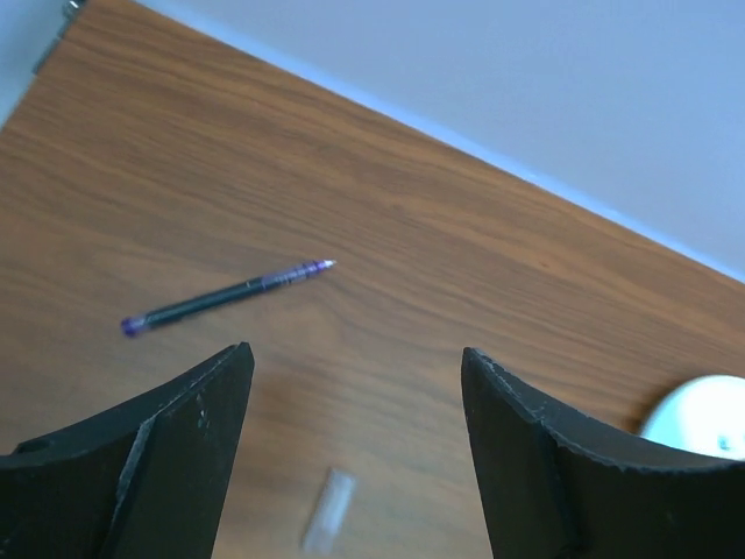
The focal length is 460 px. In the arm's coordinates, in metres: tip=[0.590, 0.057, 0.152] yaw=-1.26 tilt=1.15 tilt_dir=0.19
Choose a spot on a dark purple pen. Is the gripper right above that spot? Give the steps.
Dark purple pen: at (135, 325)
Spot straight below the gripper: (307, 385)
Error right in the image ~ -0.094 m
Error up in the image ~ 0.028 m
Image right, in the arm's axes = (cos(yaw), sin(yaw)) = (cos(-1.26), sin(-1.26)) = (0.306, -0.952)
Image up, in the arm's axes = (-sin(yaw), cos(yaw)) = (0.952, 0.306)
Move = error right * image right + error up * image up = -0.094 * (0.306, -0.952) + 0.028 * (0.952, 0.306) = (-0.002, 0.098) m
New position = tip + move = (0.590, 0.057) + (-0.002, 0.098) = (0.588, 0.155) m
Distance to move = sqrt((-0.002)**2 + 0.098**2) = 0.098 m
Lined up (within 0.02 m)? 0.098 >= 0.02, so no
